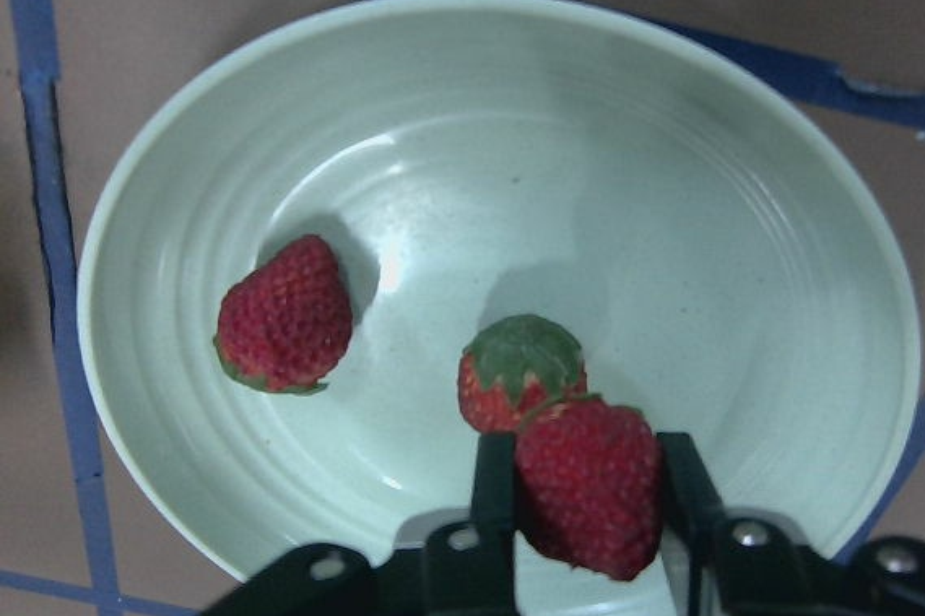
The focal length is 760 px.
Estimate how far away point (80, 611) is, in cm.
28.1
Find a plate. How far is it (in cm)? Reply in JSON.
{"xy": [496, 155], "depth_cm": 16.7}
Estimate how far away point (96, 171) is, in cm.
18.3
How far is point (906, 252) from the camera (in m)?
0.18
